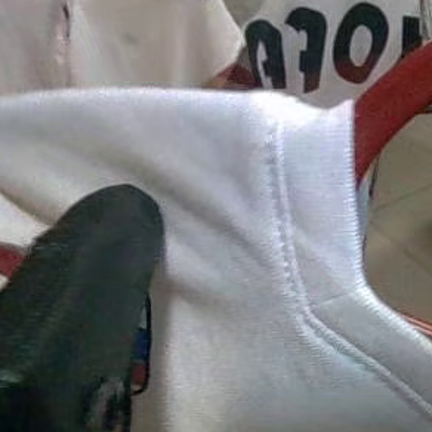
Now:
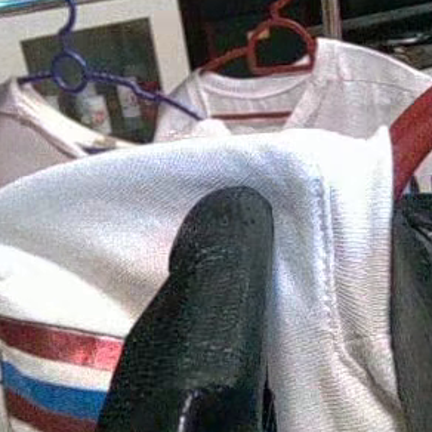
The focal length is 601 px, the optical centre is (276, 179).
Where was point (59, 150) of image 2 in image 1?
out of view
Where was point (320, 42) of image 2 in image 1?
out of view
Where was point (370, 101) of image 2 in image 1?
out of view
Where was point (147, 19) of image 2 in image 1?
out of view
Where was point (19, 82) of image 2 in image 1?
out of view
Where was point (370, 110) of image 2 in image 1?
out of view
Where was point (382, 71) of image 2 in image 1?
out of view
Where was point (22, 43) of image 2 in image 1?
out of view
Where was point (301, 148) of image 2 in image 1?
moved
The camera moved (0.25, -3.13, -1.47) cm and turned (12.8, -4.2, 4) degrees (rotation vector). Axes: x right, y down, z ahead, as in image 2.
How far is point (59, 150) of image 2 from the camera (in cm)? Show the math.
In image 1: out of view, so can't triangulate
Estimated depth ≈ 59.5 cm
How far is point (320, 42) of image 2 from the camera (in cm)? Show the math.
In image 1: out of view, so can't triangulate
Estimated depth ≈ 64.5 cm
